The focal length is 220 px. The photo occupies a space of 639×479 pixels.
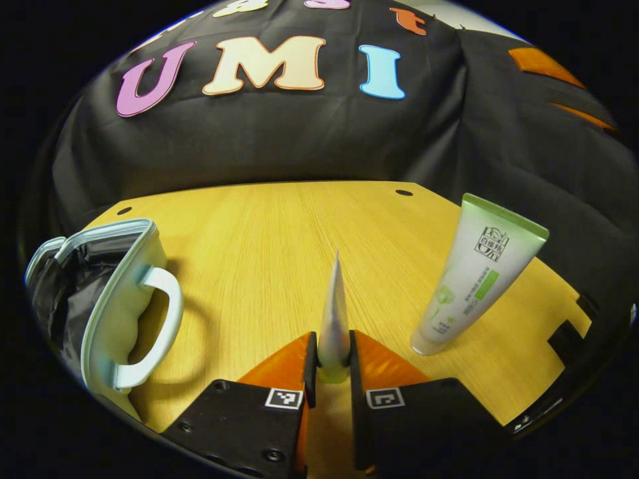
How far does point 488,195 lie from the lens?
1.986 ft

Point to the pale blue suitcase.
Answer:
(108, 293)

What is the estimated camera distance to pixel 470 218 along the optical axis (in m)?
0.10

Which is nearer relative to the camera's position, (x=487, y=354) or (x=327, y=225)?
(x=487, y=354)

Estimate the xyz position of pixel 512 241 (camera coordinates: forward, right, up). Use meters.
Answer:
(0.080, 0.104, 0.000)

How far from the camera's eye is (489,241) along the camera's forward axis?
92 mm

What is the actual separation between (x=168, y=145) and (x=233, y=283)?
574mm

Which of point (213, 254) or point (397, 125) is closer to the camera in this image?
point (213, 254)

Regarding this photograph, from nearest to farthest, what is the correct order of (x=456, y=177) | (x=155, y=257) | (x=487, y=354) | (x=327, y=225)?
(x=487, y=354), (x=155, y=257), (x=327, y=225), (x=456, y=177)

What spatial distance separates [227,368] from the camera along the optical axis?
14.3 cm

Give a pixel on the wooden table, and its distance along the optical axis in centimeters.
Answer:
[281, 233], 35.3 centimeters

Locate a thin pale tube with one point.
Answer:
(335, 299)

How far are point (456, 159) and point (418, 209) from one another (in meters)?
0.52

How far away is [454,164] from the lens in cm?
73.4

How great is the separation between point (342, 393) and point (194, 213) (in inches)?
18.58

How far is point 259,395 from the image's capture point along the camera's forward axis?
0.199 ft

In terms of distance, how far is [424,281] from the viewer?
25.1 cm

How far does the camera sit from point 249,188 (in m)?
0.58

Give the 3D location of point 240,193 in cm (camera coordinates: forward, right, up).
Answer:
(53.9, -21.5, 14.2)

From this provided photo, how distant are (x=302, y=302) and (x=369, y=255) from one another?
132 mm
